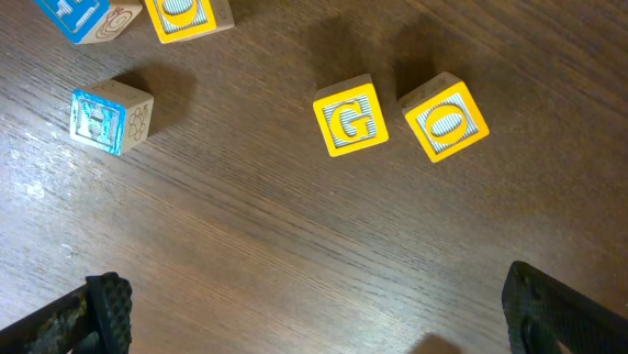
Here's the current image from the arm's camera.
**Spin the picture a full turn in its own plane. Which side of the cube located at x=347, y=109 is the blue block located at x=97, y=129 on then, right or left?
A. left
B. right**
A

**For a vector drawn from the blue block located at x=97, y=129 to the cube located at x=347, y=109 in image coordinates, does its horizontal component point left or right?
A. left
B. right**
B

